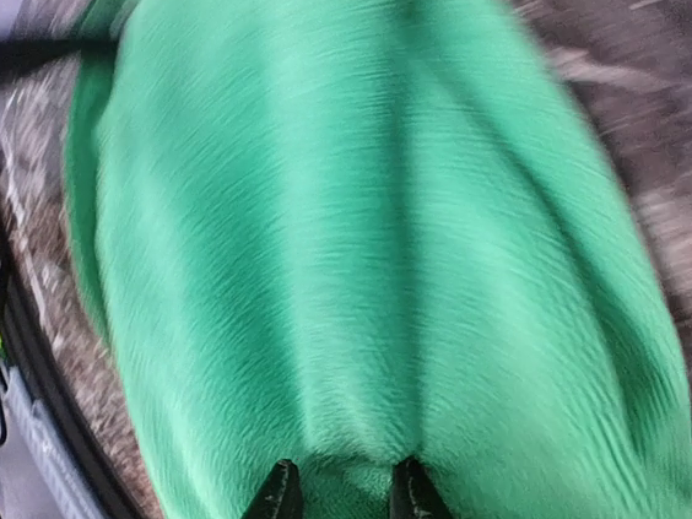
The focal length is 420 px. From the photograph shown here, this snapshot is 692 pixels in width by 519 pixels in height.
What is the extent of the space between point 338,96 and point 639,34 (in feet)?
0.24

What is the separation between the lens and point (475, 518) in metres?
0.08

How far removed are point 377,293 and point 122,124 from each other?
0.344ft

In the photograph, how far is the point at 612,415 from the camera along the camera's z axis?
0.07 m

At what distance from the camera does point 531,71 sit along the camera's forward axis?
0.08 metres

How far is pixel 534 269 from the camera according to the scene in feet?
0.25

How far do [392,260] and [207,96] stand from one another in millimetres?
68

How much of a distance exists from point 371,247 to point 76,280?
17.5 centimetres

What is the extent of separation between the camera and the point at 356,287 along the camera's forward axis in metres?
0.09

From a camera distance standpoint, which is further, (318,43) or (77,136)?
(77,136)

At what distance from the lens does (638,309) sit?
6.8 centimetres

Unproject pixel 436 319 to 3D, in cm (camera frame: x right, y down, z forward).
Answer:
(1.8, 1.2, 8.4)

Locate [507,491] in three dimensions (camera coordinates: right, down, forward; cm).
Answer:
(3.4, 4.8, 7.5)

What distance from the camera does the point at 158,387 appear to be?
0.350 feet

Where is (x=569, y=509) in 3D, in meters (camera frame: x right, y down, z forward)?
(0.047, 0.052, 0.068)

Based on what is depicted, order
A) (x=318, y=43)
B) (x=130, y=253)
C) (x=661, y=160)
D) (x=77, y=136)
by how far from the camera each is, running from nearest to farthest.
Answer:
(x=661, y=160)
(x=318, y=43)
(x=130, y=253)
(x=77, y=136)

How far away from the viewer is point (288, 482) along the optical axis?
0.08 m

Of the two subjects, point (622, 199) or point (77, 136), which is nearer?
point (622, 199)

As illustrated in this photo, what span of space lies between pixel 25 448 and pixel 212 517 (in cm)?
29.6

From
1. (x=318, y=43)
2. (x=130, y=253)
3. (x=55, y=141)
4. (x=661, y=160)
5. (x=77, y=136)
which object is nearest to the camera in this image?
(x=661, y=160)

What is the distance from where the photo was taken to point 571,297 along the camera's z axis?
7.2 centimetres

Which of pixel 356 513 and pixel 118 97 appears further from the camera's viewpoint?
pixel 118 97

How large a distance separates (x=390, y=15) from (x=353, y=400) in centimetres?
8.6
